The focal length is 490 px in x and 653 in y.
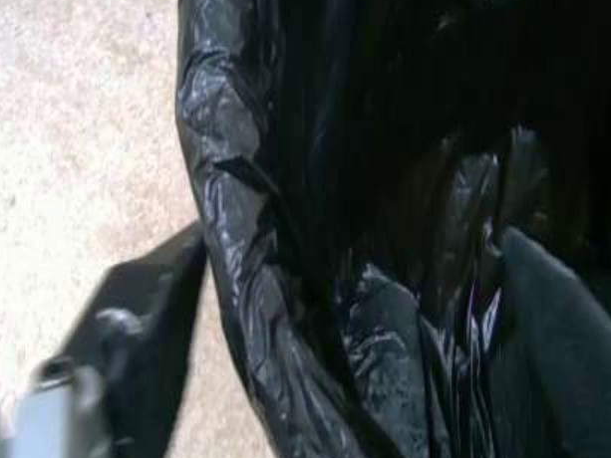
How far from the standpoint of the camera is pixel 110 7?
37.0cm

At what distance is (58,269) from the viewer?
0.992ft

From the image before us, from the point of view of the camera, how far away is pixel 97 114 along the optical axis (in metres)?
0.340

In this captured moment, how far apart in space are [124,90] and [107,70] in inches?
0.72

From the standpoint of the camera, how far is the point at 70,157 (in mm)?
328

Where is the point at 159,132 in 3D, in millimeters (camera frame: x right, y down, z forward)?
(-98, -48, 339)

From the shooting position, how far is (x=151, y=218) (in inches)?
12.53

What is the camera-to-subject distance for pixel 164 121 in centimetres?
34.1

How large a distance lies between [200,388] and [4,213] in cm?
15.3

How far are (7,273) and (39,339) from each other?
3.9 cm

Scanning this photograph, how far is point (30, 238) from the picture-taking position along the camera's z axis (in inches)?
12.14

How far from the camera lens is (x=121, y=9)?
0.370 metres

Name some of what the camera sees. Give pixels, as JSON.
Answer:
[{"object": "black liner", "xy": [381, 197]}]

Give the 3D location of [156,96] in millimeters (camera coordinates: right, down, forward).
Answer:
(-102, -68, 348)

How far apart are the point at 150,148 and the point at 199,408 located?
5.34 inches
